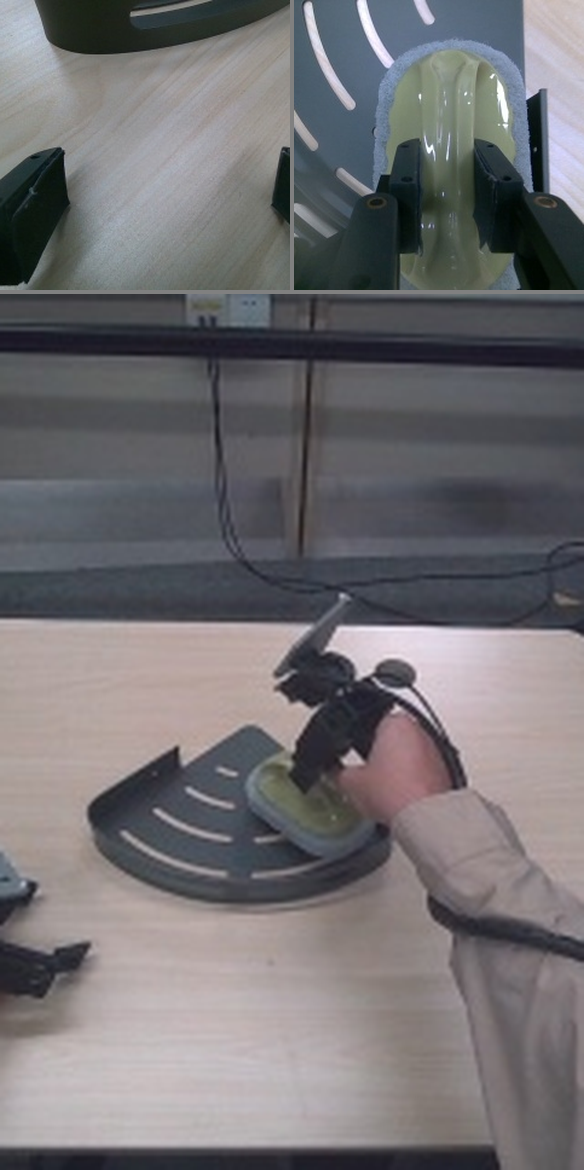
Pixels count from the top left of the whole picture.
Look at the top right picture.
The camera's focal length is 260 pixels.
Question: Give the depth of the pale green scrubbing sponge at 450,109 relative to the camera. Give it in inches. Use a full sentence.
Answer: The distance from the camera to the pale green scrubbing sponge at 450,109 is 3.8 in.

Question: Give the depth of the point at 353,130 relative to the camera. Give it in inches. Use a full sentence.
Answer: The distance from the camera to the point at 353,130 is 7.3 in.

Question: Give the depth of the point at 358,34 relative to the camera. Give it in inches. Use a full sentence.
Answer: The distance from the camera to the point at 358,34 is 7.2 in.

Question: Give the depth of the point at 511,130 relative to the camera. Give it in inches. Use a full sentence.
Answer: The distance from the camera to the point at 511,130 is 5.2 in.

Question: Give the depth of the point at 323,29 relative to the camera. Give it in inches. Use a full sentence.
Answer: The distance from the camera to the point at 323,29 is 7.2 in.

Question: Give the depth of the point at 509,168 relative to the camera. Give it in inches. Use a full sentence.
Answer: The distance from the camera to the point at 509,168 is 3.3 in.

